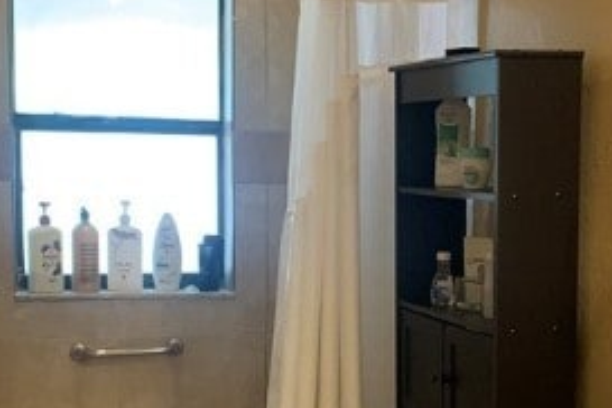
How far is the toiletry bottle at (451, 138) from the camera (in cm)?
278.5
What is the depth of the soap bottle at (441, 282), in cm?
282.1
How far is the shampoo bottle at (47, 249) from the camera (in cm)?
343.4
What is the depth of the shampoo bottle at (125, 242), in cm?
349.8
